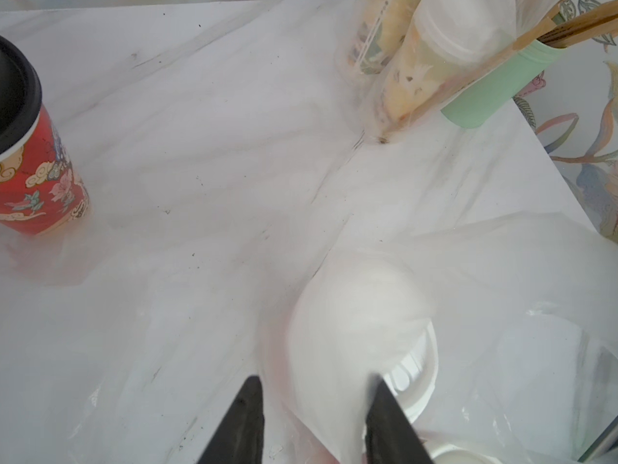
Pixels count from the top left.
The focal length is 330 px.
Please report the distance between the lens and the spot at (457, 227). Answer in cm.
Somewhere near 45.1 centimeters.
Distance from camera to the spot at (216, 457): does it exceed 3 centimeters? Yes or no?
Yes
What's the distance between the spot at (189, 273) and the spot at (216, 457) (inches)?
Around 11.4 inches, point to point.
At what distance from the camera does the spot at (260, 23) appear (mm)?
Looks like 469 millimeters.
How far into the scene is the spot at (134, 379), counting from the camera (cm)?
Somewhere near 30.2 centimeters.
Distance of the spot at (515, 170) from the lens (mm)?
Looks like 518 millimeters.
